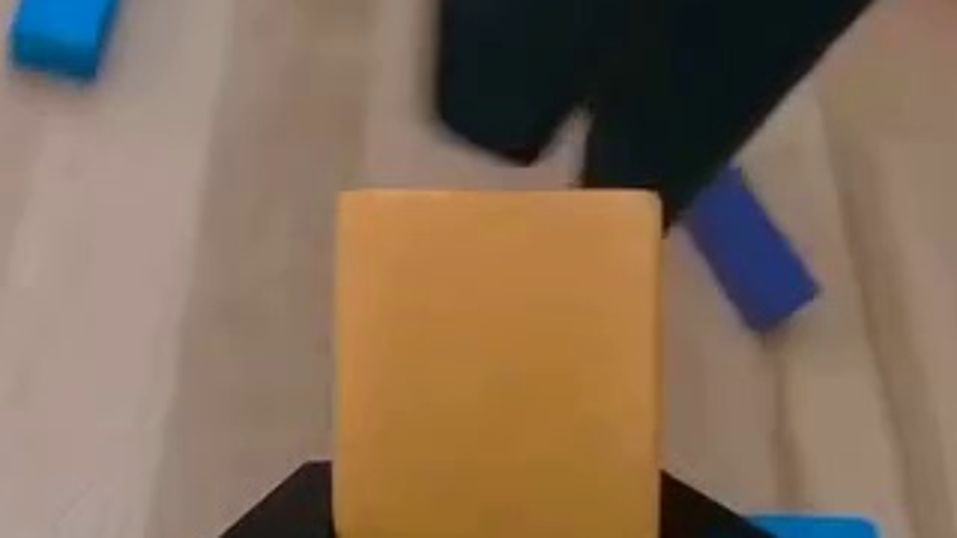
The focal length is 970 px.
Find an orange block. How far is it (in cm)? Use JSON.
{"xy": [497, 285], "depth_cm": 8.8}
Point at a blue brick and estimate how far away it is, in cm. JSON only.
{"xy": [67, 7], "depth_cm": 28.1}
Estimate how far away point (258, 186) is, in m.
0.291
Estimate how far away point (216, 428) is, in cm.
25.4
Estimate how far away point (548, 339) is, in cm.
8.7
